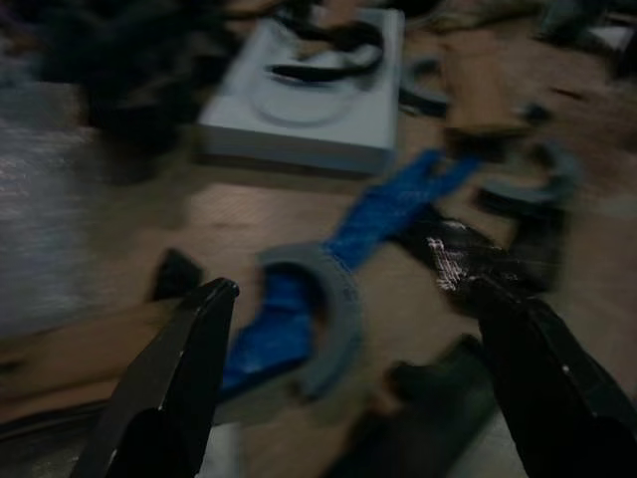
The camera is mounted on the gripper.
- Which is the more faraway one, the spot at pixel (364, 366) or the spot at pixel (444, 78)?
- The spot at pixel (444, 78).
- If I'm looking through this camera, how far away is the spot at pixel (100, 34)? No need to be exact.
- 20 cm.
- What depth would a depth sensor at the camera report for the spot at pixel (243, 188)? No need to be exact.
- 23 cm.
